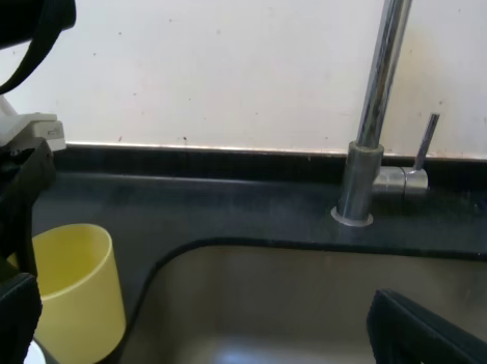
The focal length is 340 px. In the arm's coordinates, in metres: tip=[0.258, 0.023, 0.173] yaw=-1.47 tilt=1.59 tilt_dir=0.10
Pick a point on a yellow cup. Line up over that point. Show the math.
Yellow cup: at (79, 331)
Spot straight below the gripper: below the image
Error right in the image ~ -0.088 m
Error up in the image ~ 0.079 m
Image right, in the arm's axes = (cos(yaw), sin(yaw)) = (cos(-1.47), sin(-1.47)) = (0.101, -0.995)
Image up, in the arm's axes = (-sin(yaw), cos(yaw)) = (0.995, 0.101)
Move = error right * image right + error up * image up = -0.088 * (0.101, -0.995) + 0.079 * (0.995, 0.101) = (0.070, 0.096) m
Goal = tip + move = (0.258, 0.023) + (0.070, 0.096) = (0.328, 0.119) m
Distance to move = sqrt(0.070**2 + 0.096**2) = 0.119 m
Lined up before moving (within 0.02 m)? 0.119 >= 0.02, so no
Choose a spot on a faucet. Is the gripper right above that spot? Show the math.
Faucet: at (370, 178)
Spot straight below the gripper: below the image
Error right in the image ~ 0.171 m
Error up in the image ~ 0.264 m
Image right, in the arm's axes = (cos(yaw), sin(yaw)) = (cos(-1.47), sin(-1.47)) = (0.101, -0.995)
Image up, in the arm's axes = (-sin(yaw), cos(yaw)) = (0.995, 0.101)
Move = error right * image right + error up * image up = 0.171 * (0.101, -0.995) + 0.264 * (0.995, 0.101) = (0.280, -0.143) m
Goal = tip + move = (0.258, 0.023) + (0.280, -0.143) = (0.538, -0.120) m
Distance to move = sqrt(0.280**2 + (-0.143)**2) = 0.314 m
Lined up (within 0.02 m)? 0.314 >= 0.02, so no
